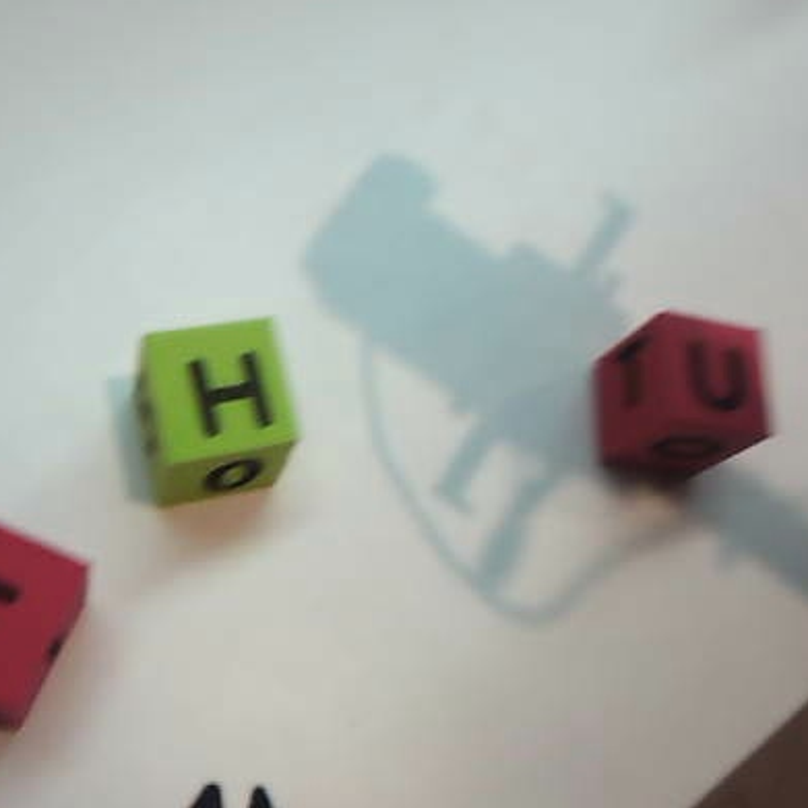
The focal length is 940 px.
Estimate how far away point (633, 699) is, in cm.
39.1
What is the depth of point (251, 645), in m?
0.36
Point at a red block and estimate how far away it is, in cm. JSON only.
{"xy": [680, 389], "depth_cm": 38.8}
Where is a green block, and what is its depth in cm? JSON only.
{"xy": [215, 416], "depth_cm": 33.8}
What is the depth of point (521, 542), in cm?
40.6
